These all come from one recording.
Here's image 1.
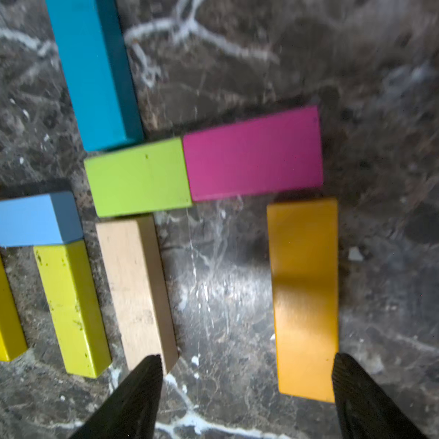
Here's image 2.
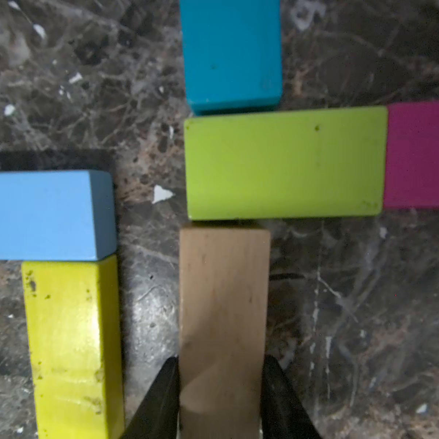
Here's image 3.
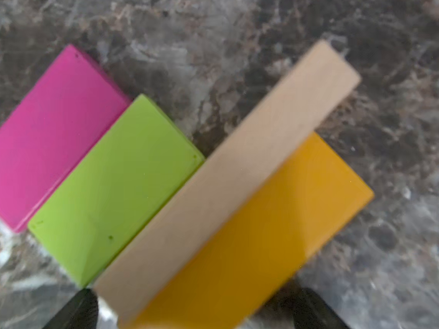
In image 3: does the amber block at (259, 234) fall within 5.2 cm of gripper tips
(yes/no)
yes
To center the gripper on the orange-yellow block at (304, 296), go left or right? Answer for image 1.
right
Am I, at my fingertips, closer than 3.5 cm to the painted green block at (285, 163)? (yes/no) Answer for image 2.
no
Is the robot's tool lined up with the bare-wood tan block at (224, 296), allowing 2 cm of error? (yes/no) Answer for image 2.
no
